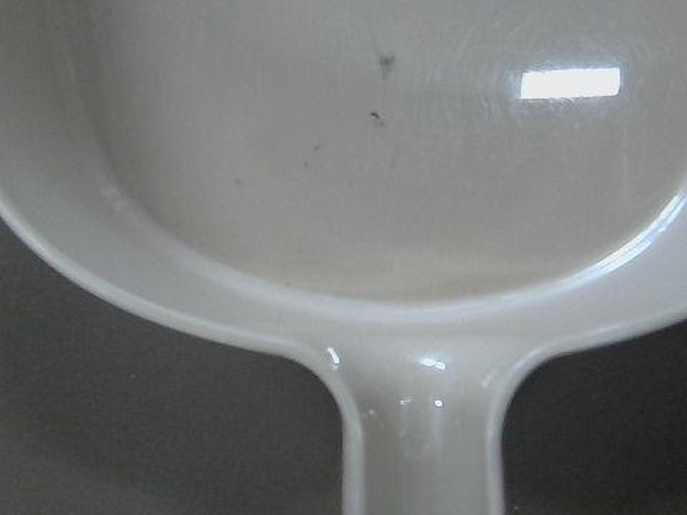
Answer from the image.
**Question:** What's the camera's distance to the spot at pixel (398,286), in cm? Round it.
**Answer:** about 19 cm

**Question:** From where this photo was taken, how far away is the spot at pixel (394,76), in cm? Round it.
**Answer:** about 20 cm

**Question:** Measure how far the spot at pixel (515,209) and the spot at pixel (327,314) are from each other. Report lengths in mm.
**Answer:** about 65 mm

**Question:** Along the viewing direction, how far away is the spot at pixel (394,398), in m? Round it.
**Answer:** about 0.15 m

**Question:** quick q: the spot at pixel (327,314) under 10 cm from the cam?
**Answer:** no

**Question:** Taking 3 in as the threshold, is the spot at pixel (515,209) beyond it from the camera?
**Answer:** yes

